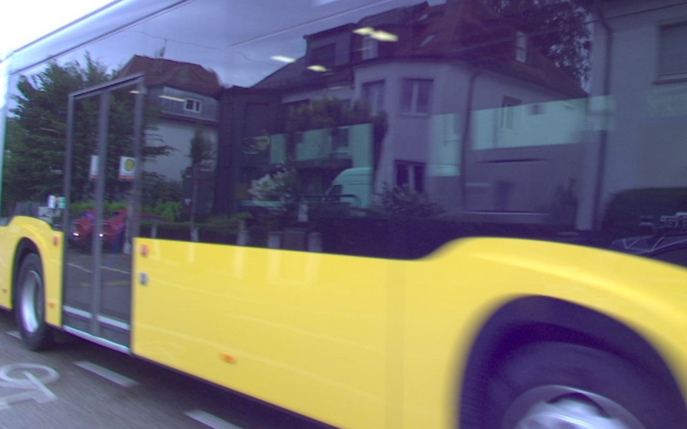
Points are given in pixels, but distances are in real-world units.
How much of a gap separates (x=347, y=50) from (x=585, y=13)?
8.06 ft

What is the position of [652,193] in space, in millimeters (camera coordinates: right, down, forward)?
(1007, -65, 1913)

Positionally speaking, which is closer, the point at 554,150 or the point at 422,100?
the point at 554,150

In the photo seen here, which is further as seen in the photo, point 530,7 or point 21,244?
point 21,244

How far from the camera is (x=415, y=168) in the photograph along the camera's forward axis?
2.60 meters

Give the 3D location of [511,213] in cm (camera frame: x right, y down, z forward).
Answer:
(66, 0, 235)

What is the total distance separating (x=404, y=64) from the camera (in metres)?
5.25

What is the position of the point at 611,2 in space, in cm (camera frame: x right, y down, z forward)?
(95, -74, 208)

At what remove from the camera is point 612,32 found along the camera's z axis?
3580mm

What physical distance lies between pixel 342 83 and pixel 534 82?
9.92 feet

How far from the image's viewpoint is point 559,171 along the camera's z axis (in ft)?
7.12

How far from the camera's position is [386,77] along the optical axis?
515 cm

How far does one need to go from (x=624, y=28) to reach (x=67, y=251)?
17.0ft

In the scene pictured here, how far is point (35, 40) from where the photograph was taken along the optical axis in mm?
6707

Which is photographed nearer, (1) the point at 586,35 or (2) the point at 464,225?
(1) the point at 586,35

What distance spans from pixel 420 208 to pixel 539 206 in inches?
22.3

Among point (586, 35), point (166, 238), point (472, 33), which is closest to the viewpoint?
point (472, 33)

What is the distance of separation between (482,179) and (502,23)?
61cm

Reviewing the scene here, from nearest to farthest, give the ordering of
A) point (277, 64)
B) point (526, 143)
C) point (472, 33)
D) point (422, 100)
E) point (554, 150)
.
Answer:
1. point (554, 150)
2. point (526, 143)
3. point (472, 33)
4. point (422, 100)
5. point (277, 64)

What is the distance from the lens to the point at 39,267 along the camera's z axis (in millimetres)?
6142

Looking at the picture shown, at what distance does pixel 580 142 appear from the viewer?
2095mm

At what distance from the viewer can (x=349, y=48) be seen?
4.38 m

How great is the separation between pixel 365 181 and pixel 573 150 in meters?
1.03
